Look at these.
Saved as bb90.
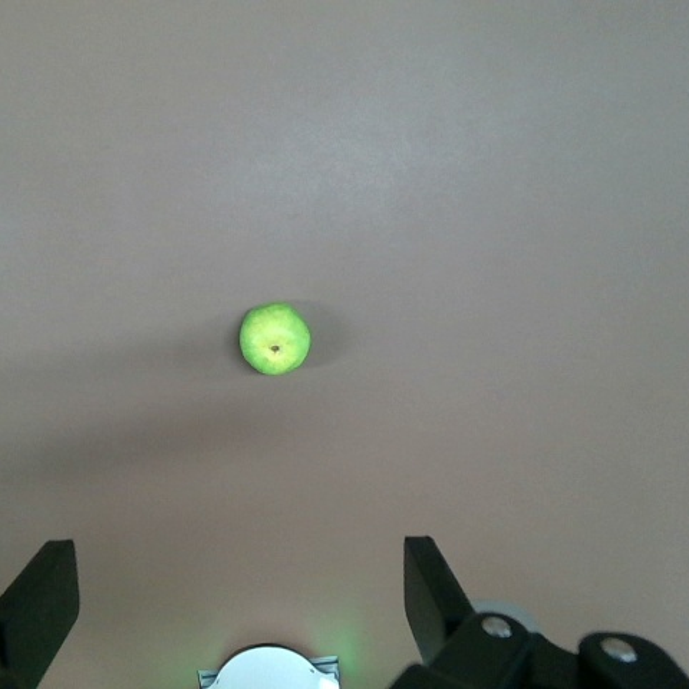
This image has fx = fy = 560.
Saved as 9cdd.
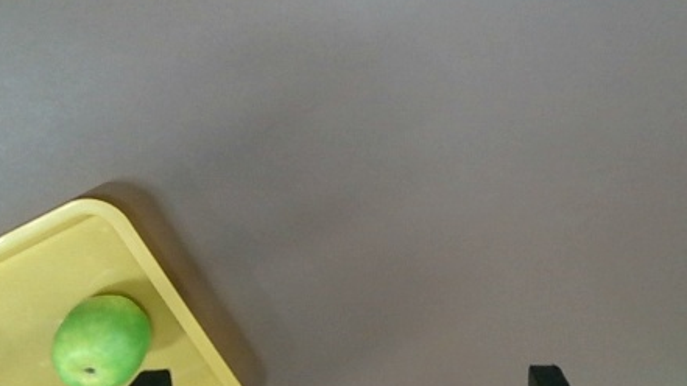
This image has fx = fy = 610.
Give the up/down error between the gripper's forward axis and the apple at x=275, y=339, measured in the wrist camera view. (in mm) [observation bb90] 19 millimeters up
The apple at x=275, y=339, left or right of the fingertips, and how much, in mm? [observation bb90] 12 millimeters right
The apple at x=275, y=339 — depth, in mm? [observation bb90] roughly 580 millimeters
